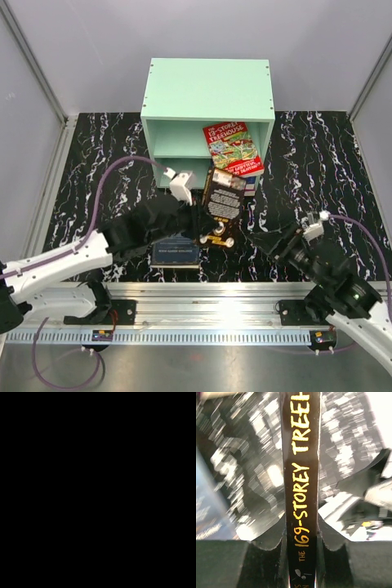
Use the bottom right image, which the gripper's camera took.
(1) which is nearer, the black book at (301, 473) or the spot at pixel (378, 497)
[A] the black book at (301, 473) [B] the spot at pixel (378, 497)
Solution: A
(2) Identify whichever of the spot at pixel (208, 510) and the spot at pixel (326, 419) lies farther from the camera.
[A] the spot at pixel (208, 510) [B] the spot at pixel (326, 419)
Solution: B
(3) What's the camera's distance to the spot at pixel (240, 496)?
[A] 44.0 cm [B] 30.1 cm [C] 64.3 cm [D] 93.8 cm
Solution: B
